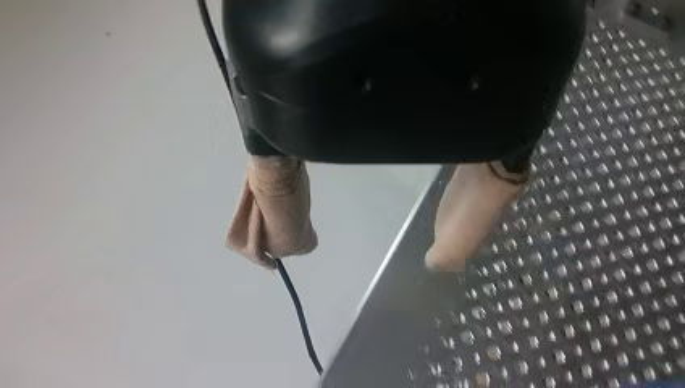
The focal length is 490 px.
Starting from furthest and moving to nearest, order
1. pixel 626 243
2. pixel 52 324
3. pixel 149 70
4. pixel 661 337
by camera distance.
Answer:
pixel 149 70, pixel 626 243, pixel 661 337, pixel 52 324

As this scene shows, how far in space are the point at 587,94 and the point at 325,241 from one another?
0.27m

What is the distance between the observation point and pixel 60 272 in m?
0.34

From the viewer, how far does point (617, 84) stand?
1.433 feet

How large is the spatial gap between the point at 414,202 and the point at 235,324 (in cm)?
15.9

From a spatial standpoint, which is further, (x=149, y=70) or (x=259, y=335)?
(x=149, y=70)

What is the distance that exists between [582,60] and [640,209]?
147 millimetres

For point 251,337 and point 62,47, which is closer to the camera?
point 251,337

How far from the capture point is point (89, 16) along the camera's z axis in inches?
17.01

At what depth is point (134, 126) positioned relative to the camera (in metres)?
0.39

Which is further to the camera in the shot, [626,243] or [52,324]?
[626,243]

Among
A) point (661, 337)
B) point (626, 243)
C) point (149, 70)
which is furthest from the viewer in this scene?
point (149, 70)

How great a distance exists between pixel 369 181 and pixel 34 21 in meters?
0.32

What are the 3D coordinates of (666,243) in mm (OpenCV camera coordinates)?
(245, 26, 379)

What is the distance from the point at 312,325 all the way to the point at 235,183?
0.405 feet

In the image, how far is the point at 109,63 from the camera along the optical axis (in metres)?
0.41

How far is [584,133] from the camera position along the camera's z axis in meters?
0.41

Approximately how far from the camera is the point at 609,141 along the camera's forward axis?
41.2 cm

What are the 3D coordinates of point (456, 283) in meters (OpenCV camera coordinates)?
(0.078, 0.053, 0.352)

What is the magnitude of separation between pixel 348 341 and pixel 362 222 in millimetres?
89

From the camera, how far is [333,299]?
34.3 cm

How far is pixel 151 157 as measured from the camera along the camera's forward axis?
1.242ft

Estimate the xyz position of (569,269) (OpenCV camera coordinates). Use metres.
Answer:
(0.163, 0.044, 0.363)
